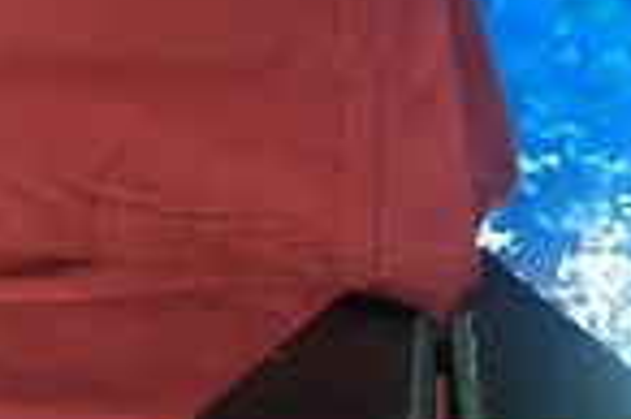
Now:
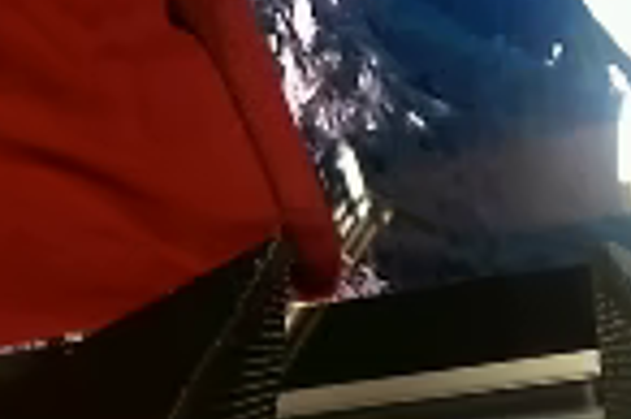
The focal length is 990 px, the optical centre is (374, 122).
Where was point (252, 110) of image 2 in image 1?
out of view
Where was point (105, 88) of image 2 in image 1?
out of view
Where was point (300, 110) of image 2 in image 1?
out of view
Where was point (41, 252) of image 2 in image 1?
out of view
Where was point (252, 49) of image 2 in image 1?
out of view
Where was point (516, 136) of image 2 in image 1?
out of view
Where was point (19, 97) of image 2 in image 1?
out of view
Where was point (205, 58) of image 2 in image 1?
out of view
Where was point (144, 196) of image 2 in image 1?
out of view
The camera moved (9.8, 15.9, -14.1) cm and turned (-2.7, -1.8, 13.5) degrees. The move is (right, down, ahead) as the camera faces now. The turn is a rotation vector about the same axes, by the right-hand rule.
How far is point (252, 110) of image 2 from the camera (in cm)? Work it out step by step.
Same point in image 1: out of view, so can't triangulate
Estimated depth ≈ 41.3 cm
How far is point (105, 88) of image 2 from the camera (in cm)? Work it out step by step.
Same point in image 1: out of view, so can't triangulate
Estimated depth ≈ 41.3 cm
